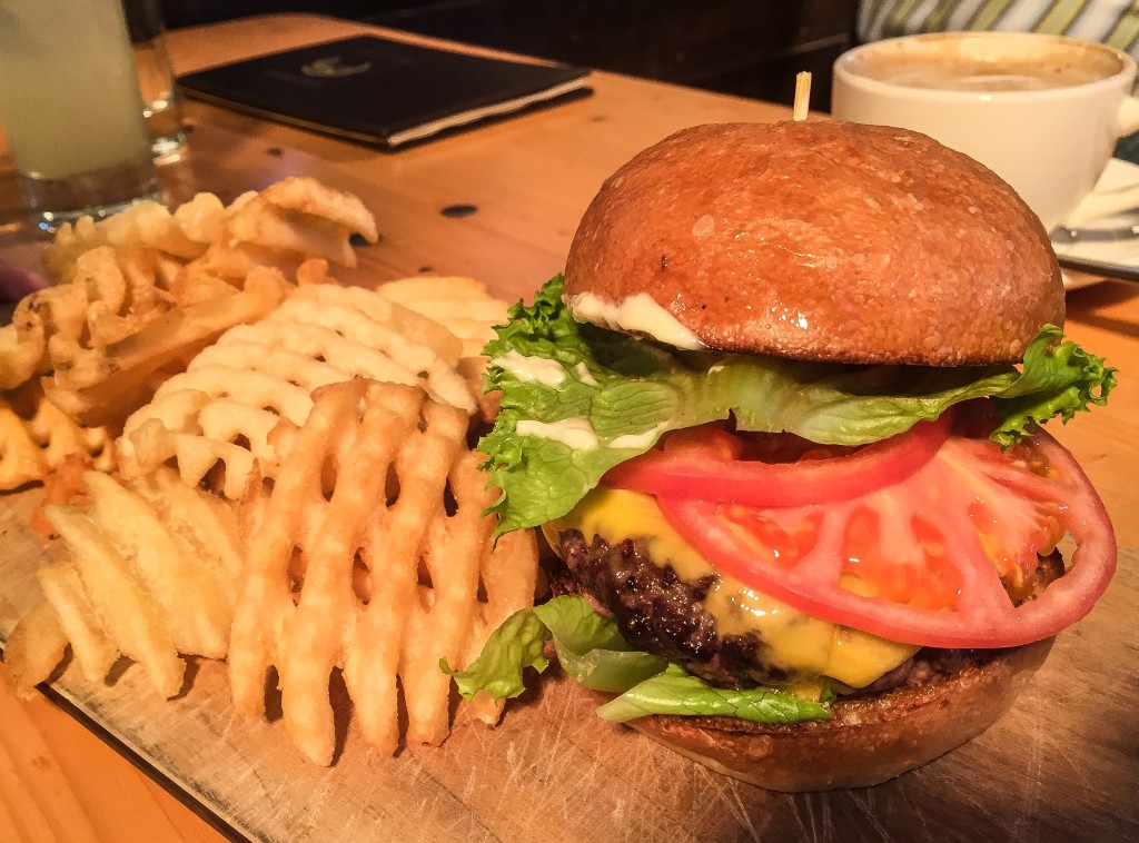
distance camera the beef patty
0.311m

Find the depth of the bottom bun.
0.312m

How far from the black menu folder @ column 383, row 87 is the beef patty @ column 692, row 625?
0.512m

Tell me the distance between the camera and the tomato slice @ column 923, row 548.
0.310m

